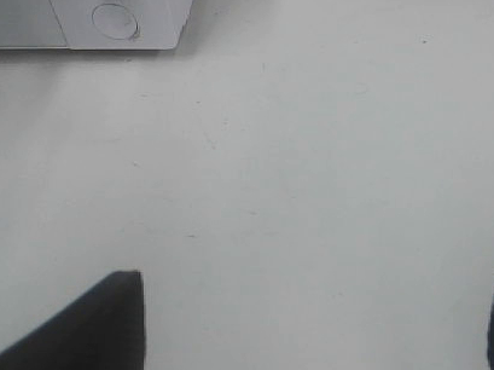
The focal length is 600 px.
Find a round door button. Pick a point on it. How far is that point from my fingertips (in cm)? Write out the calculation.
Where the fingertips would meet: at (318, 312), depth ≈ 12.0 cm
Round door button: at (115, 21), depth ≈ 49.5 cm
Forward = object depth − fingertip depth = 49.5 − 12.0 = 37.5 cm
Right of the fingertips ≈ -16.5 cm
Down from the fingertips ≈ -14.1 cm
Total distance = √(forward² + right² + down²) = √(37.5² + (-16.5)² + (-14.1)²) = 43.3 cm
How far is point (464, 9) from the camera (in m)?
0.583
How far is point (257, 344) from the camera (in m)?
0.363
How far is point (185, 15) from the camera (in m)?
0.541
